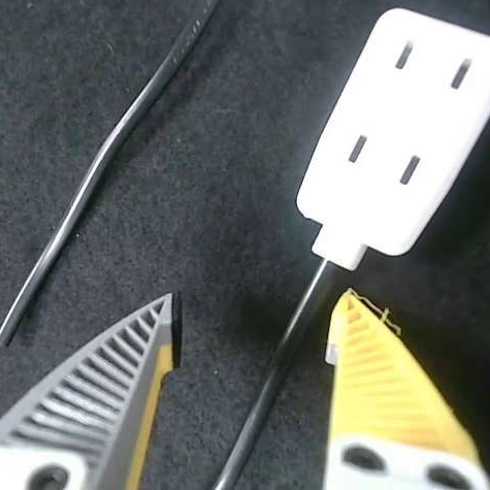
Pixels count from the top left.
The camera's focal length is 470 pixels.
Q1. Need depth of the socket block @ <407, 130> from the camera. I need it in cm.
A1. Approximately 10.3 centimeters.

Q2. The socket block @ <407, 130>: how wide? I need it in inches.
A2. Approximately 1.2 inches.

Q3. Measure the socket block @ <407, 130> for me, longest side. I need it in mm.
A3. Approximately 58 millimeters.

